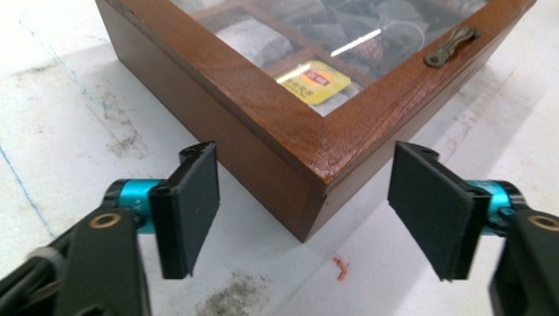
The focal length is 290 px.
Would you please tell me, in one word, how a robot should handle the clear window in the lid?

Gently

Identify the one closer to the camera: the box near (x=264, y=132) or the metal latch near (x=452, y=49).

box

Which one is deeper in the image, the surface at (x=489, y=116) or the yellow tea bag near (x=317, y=79)?

surface at (x=489, y=116)

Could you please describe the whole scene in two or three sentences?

A reddish-brown wooden box with a clear window in its lid and a metal latch sits on a pale, marked surface. Through the lid, a yellow packet and some whitish items can be seen in divided compartments. The two dark fingers of a gripper, with bright blue parts behind them, are in the foreground on either side of the box's near corner.

how far away is the surface at (x=489, y=116) from the surface at (x=514, y=78)
Use inches. Leave out the unit.

3.0

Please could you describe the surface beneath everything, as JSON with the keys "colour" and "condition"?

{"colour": "whitish", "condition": "scuffed and stained, with dark smudges, blue lines and a small red mark"}

